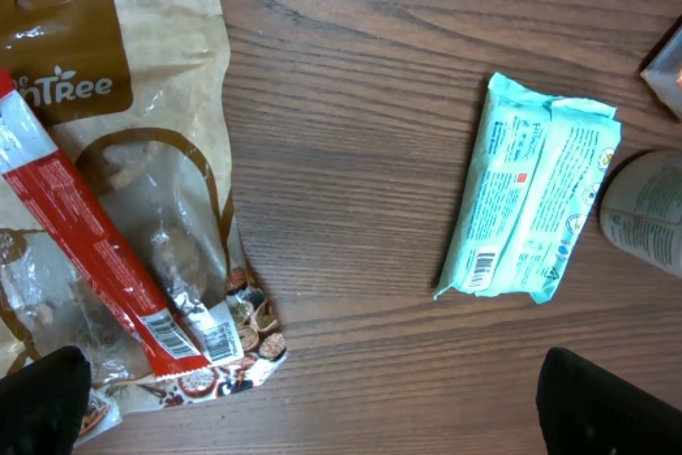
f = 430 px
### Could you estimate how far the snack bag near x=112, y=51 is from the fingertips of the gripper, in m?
0.157

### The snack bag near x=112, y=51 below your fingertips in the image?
no

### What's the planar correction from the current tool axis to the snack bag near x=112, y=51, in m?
0.081 to the left, 0.058 up

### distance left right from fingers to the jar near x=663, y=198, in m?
0.196 to the right

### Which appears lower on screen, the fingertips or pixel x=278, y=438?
pixel x=278, y=438

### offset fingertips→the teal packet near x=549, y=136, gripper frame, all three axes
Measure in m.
0.126 to the right, 0.016 up, 0.145 forward

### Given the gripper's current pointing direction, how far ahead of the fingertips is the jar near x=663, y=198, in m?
0.141

